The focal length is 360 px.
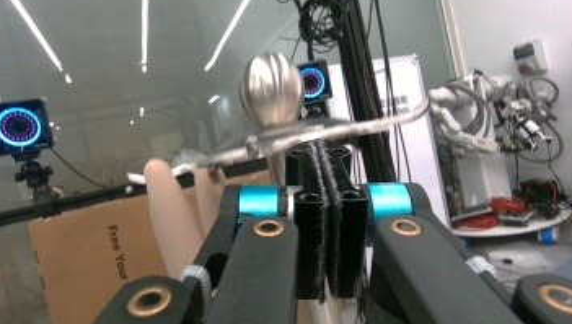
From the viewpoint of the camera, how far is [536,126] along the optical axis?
247.8 cm

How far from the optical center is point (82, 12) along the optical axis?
7.828 feet

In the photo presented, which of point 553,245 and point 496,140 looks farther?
point 496,140

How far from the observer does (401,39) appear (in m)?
3.18

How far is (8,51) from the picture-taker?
7.265 ft

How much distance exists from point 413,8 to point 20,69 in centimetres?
317.1

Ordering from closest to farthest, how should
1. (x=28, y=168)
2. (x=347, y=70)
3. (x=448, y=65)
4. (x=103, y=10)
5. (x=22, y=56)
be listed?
1. (x=28, y=168)
2. (x=347, y=70)
3. (x=22, y=56)
4. (x=103, y=10)
5. (x=448, y=65)

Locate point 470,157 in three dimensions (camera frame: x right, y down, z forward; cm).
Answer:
(135.6, -3.7, 262.5)

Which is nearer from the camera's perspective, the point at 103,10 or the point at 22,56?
the point at 22,56

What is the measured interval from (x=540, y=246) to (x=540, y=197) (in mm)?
479

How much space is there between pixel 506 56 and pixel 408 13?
0.90m

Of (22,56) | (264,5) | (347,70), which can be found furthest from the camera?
(264,5)

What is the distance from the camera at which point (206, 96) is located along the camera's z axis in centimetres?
276.2

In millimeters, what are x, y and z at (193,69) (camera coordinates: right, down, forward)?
(-719, -720, 2716)

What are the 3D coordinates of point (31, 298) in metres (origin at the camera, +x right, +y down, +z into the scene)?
(-1.657, 0.892, 2.264)

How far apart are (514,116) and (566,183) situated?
0.69 m

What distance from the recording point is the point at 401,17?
3195 mm

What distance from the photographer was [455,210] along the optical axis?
271.1 centimetres

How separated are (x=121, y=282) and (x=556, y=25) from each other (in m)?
3.35

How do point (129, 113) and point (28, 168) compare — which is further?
point (129, 113)

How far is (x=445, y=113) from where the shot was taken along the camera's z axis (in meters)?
2.50

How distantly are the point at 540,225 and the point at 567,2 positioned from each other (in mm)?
1626

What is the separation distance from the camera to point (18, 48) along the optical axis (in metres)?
2.24
